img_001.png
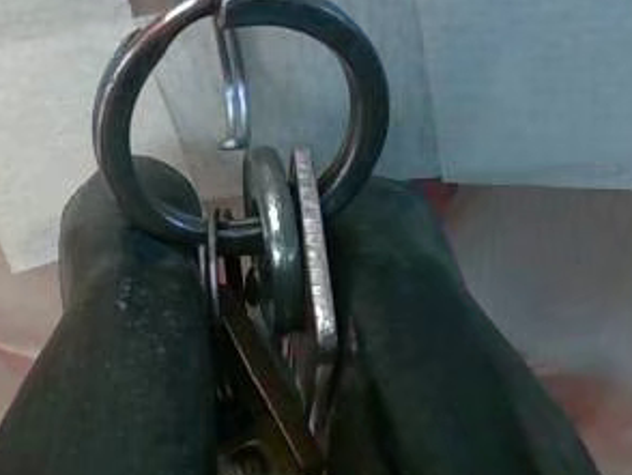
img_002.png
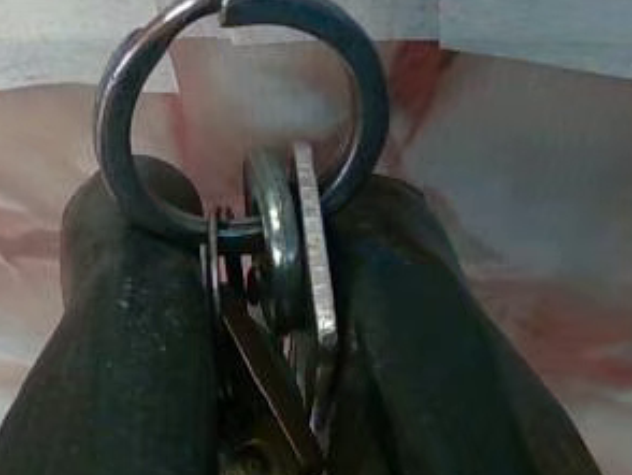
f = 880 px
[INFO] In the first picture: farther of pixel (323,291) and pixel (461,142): pixel (461,142)
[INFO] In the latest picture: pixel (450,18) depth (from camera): 9 centimetres
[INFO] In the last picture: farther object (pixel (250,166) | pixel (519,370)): pixel (250,166)
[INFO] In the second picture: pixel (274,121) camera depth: 11 centimetres
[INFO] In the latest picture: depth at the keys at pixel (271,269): 9 centimetres
